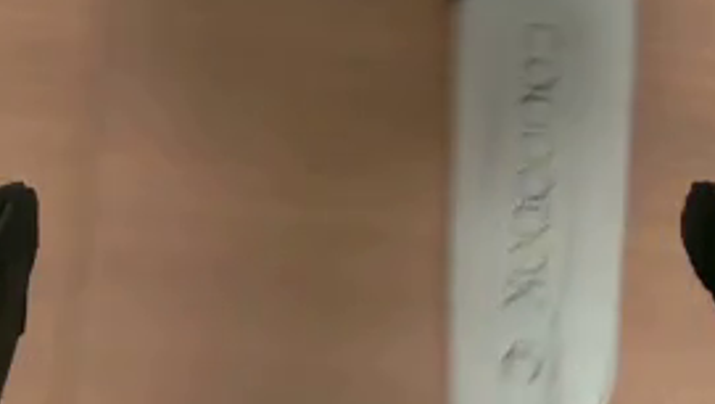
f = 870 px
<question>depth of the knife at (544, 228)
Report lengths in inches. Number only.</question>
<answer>8.5</answer>
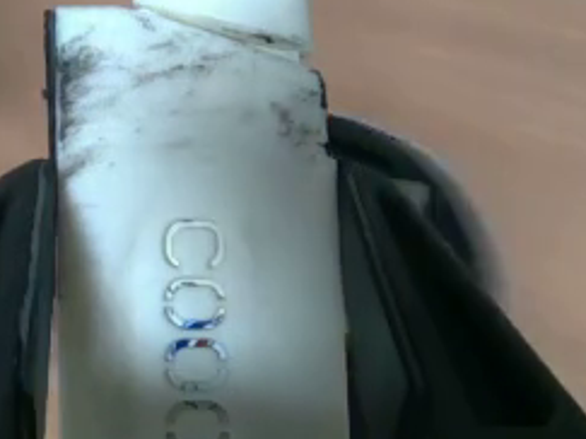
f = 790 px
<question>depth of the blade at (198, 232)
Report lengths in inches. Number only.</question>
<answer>5.0</answer>
